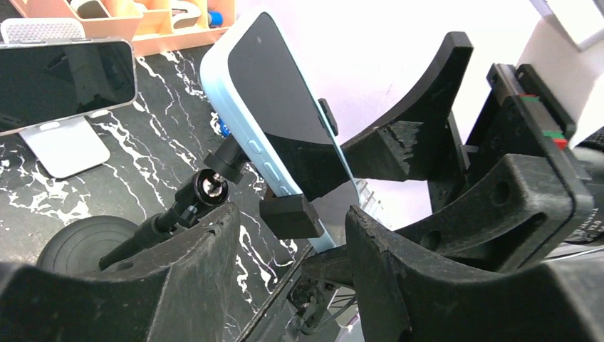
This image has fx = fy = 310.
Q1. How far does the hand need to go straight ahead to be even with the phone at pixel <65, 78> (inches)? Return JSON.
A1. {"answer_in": 7.0}

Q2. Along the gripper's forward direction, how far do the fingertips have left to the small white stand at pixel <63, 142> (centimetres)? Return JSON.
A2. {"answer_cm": 16.9}

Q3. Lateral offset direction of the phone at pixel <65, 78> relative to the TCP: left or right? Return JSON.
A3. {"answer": "left"}

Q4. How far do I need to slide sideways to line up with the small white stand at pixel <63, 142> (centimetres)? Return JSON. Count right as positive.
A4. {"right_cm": -26.4}

